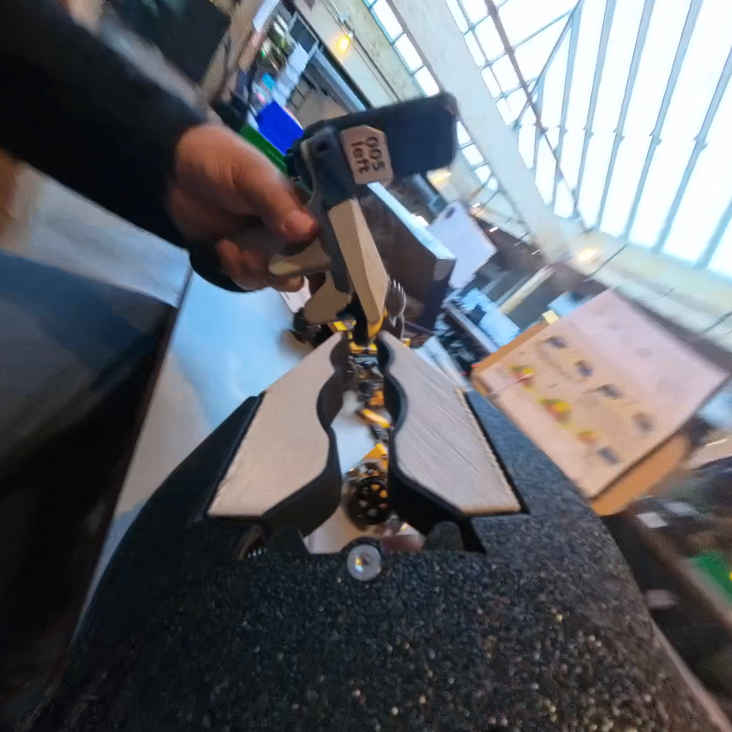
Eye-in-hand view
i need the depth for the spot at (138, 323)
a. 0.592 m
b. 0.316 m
b
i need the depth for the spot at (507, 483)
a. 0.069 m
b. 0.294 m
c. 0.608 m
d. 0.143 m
a
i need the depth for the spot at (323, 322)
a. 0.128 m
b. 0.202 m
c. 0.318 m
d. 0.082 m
b
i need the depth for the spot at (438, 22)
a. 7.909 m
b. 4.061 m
b
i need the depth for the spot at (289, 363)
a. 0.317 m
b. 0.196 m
a
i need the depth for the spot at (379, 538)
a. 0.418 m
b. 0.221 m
b
